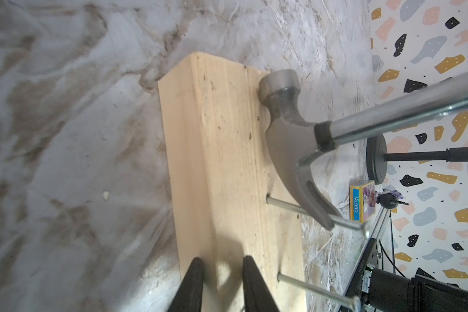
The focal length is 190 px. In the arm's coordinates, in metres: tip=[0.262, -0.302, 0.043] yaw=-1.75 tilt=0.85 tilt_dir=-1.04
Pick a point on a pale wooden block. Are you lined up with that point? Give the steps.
Pale wooden block: at (218, 160)
Going straight down, the gripper lands at: (222, 266)
Error right in the picture ~ -0.007 m
Error up in the picture ~ 0.050 m
Picture right, in the arm's axes = (cos(yaw), sin(yaw)) = (cos(-1.75), sin(-1.75)) = (-0.178, -0.984)
Picture up, in the arm's axes = (-sin(yaw), cos(yaw)) = (0.984, -0.178)
Move = error right * picture right + error up * picture up = -0.007 * (-0.178, -0.984) + 0.050 * (0.984, -0.178) = (0.050, -0.002) m
Target = tip + move = (0.262, -0.302) + (0.050, -0.002) = (0.312, -0.304) m
Length of the move = sqrt(0.050**2 + (-0.002)**2) = 0.050 m
Lined up (within 0.02 m)? 0.050 >= 0.02, so no
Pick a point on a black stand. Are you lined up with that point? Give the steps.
Black stand: at (376, 157)
Going straight down, the gripper lands at: (222, 266)
Error right in the picture ~ 0.444 m
Error up in the picture ~ 0.068 m
Picture right, in the arm's axes = (cos(yaw), sin(yaw)) = (cos(-1.75), sin(-1.75)) = (-0.178, -0.984)
Picture up, in the arm's axes = (-sin(yaw), cos(yaw)) = (0.984, -0.178)
Move = error right * picture right + error up * picture up = 0.444 * (-0.178, -0.984) + 0.068 * (0.984, -0.178) = (-0.012, -0.449) m
Target = tip + move = (0.262, -0.302) + (-0.012, -0.449) = (0.250, -0.751) m
Length of the move = sqrt((-0.012)**2 + (-0.449)**2) = 0.449 m
Lined up (within 0.02 m)? 0.449 >= 0.02, so no
